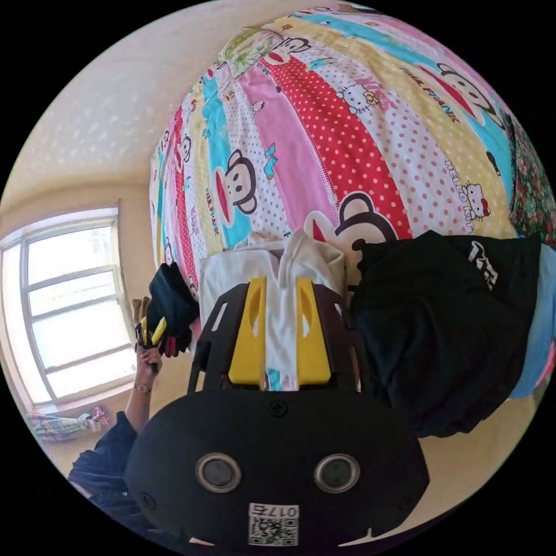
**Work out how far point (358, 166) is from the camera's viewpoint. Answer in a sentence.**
I'd estimate 19 centimeters.

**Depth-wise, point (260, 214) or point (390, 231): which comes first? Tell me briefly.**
Should be point (390, 231).

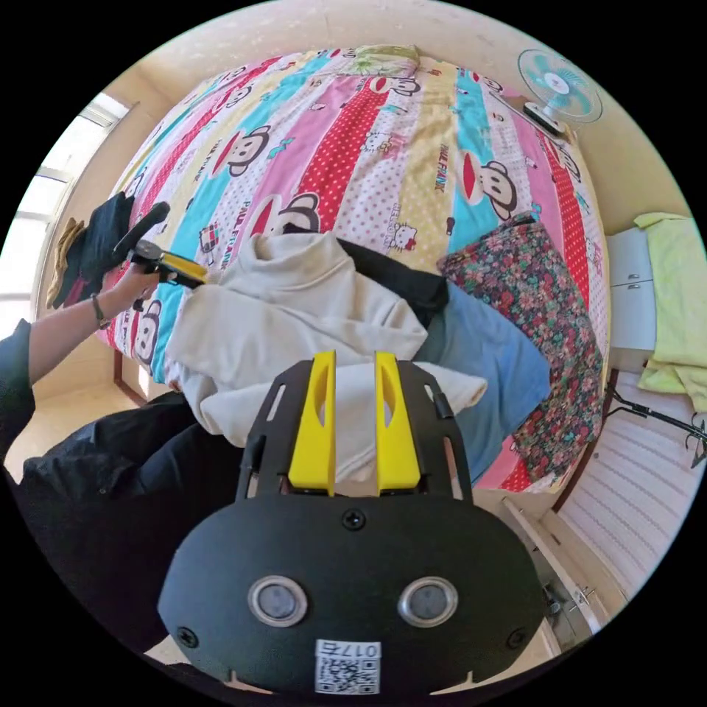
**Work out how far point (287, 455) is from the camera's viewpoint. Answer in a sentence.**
I'd estimate 7 centimeters.

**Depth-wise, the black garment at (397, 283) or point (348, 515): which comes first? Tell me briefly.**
Should be point (348, 515).

